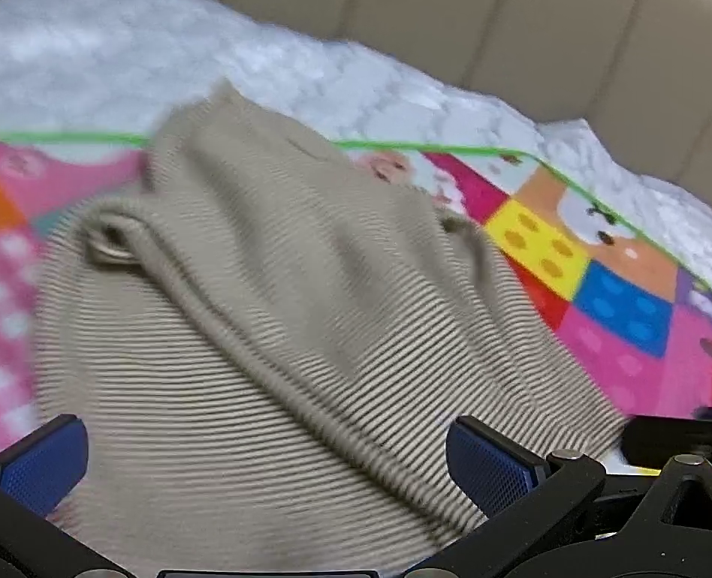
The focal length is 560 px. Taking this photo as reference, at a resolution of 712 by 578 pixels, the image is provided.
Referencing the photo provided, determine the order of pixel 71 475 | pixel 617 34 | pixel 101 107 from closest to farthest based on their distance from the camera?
1. pixel 71 475
2. pixel 101 107
3. pixel 617 34

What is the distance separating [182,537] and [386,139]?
425mm

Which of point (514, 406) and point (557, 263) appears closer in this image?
point (514, 406)

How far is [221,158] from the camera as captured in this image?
0.319 metres

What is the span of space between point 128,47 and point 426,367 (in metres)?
0.470

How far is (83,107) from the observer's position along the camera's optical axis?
40.9 centimetres

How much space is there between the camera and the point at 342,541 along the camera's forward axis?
0.721 ft

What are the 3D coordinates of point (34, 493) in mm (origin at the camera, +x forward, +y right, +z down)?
(95, -64, 42)

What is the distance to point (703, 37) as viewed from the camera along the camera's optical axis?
612 mm

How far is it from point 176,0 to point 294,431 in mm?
645

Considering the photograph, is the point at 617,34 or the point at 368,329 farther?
the point at 617,34

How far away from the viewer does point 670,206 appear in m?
0.685

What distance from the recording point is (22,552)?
0.059 meters

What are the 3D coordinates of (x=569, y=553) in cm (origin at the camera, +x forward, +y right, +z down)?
(6.7, 3.1, 3.6)

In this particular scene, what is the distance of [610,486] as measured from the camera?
0.092m

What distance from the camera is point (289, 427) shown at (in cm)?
25.4

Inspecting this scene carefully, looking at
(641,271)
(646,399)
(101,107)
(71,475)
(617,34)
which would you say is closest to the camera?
(71,475)

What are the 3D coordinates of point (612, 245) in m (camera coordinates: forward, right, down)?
(0.524, 0.261, -0.043)

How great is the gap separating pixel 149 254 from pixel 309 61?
1.401 ft

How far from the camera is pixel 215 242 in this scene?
29.7cm

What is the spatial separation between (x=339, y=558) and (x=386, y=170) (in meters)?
0.336

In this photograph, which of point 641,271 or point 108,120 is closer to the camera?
point 108,120

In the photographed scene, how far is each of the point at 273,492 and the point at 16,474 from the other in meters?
0.151
